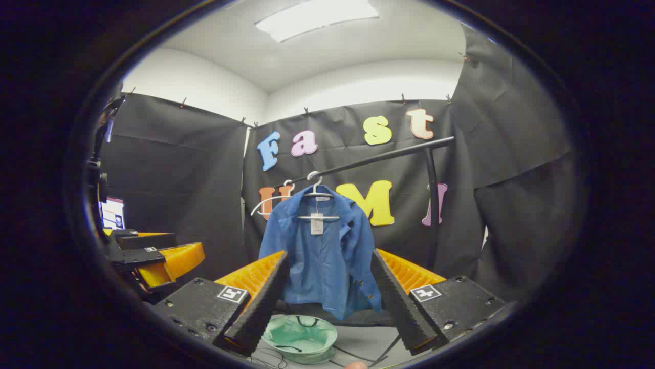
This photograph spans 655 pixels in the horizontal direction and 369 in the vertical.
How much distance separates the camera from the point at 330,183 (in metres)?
1.08

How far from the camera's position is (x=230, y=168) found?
113.2 centimetres

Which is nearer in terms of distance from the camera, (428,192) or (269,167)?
(428,192)

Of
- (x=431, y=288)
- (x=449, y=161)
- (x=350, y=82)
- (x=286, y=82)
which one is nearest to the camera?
(x=431, y=288)

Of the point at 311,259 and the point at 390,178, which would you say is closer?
the point at 311,259

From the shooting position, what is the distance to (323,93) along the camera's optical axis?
1.60m

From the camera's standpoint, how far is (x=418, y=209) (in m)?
0.89

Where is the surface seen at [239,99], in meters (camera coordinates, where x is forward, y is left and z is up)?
(1.536, 1.117, 1.275)

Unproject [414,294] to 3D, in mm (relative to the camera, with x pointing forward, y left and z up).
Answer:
(66, -50, -71)

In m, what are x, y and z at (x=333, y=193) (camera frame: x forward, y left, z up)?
(0.578, -0.017, -0.021)

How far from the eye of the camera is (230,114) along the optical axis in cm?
144.6

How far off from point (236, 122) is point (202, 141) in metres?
0.40

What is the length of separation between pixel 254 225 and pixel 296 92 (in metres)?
1.86

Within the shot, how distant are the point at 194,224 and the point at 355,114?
4.861 feet

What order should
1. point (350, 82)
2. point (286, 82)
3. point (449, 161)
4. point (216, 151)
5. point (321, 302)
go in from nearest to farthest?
point (321, 302) → point (449, 161) → point (216, 151) → point (350, 82) → point (286, 82)

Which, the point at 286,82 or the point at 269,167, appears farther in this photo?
the point at 286,82

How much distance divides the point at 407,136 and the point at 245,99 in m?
1.95

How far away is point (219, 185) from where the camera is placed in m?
1.04

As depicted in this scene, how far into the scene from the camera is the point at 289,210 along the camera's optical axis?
58.9 cm

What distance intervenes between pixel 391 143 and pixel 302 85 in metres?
1.61

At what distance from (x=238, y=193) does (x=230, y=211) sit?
189 mm

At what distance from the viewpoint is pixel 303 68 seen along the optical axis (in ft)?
5.30

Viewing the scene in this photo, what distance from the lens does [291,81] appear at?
1828 millimetres
